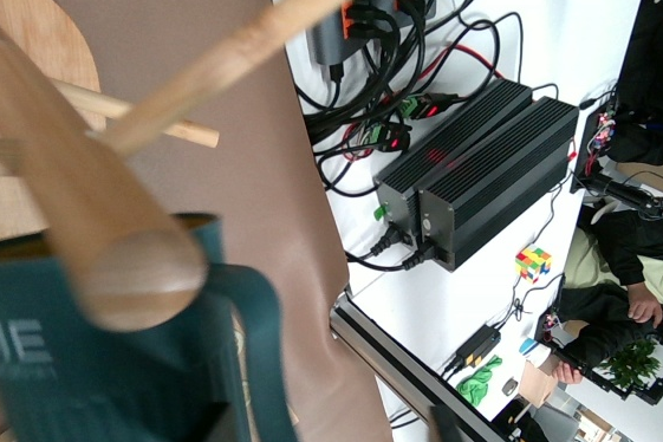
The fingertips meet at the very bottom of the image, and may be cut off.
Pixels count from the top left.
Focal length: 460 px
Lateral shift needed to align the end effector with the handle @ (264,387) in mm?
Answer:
18mm left
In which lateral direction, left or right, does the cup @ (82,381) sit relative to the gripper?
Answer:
left
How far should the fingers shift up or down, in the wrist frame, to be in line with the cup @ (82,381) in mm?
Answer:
31mm up
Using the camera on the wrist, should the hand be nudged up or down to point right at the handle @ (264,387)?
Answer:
up
